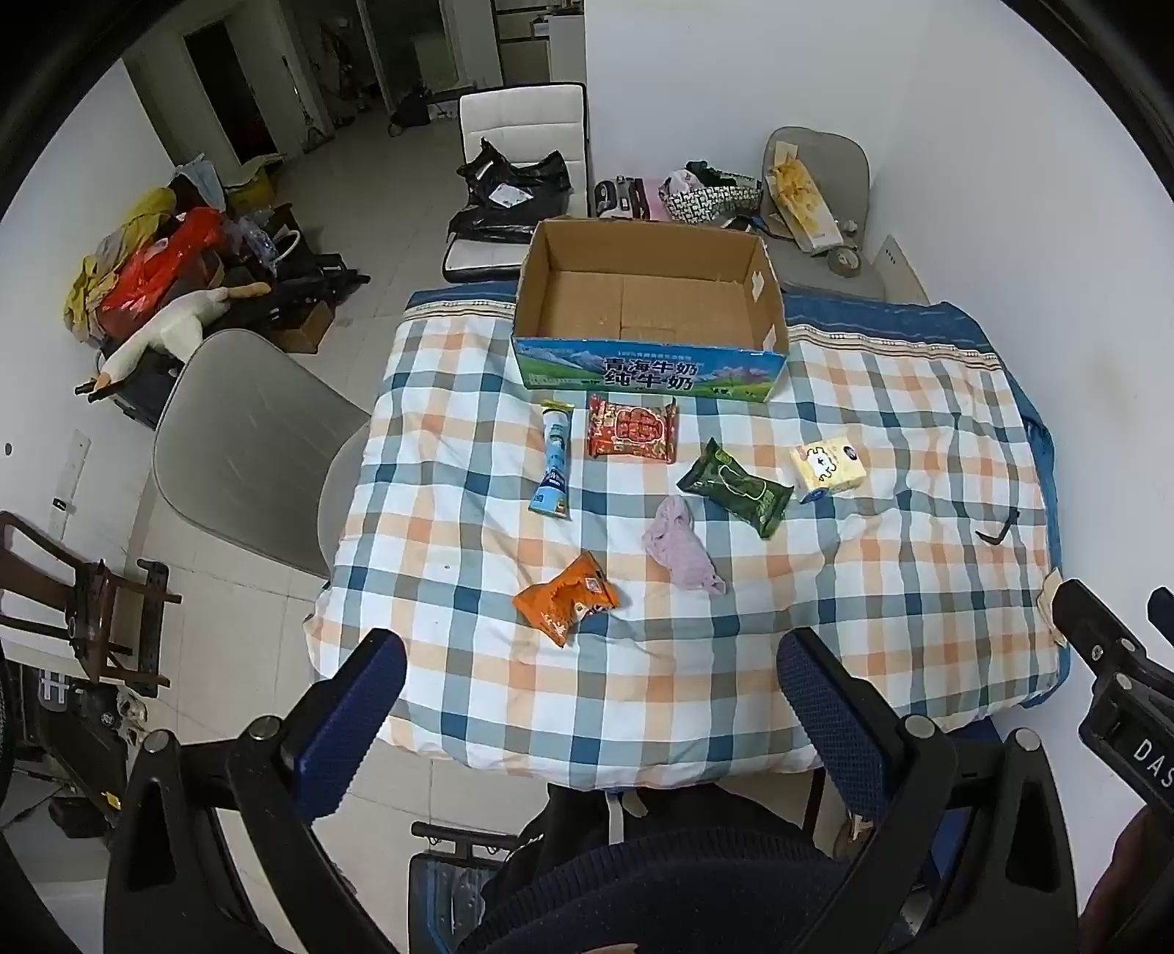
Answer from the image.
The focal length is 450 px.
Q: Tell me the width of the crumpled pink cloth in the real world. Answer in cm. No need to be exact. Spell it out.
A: five centimetres
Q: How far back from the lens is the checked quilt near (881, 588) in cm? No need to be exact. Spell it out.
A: forty-eight centimetres
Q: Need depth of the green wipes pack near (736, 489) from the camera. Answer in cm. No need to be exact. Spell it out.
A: forty-nine centimetres
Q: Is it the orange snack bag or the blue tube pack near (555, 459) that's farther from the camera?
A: the blue tube pack
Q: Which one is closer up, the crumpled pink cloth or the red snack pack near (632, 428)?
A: the crumpled pink cloth
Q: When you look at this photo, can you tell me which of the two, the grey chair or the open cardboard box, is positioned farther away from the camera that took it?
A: the grey chair
